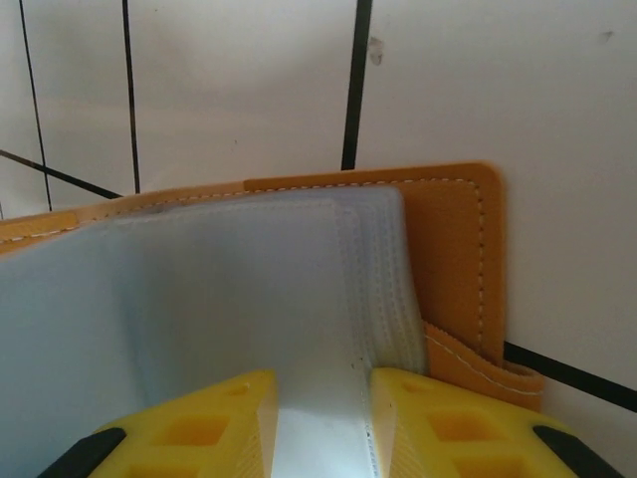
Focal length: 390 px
measured depth of the point at 517,226: 7.3 centimetres
the point at 262,152 distance to camera: 11.0 centimetres
line length the point at 517,226 to the point at 429,117: 2.7 centimetres
distance from the point at 408,415 to the point at 307,435: 4.7 centimetres
the point at 262,152 distance from the point at 300,175: 1.6 centimetres
depth to the point at 429,117: 7.9 centimetres
nearer the camera, the point at 307,435 or the point at 488,306: the point at 488,306
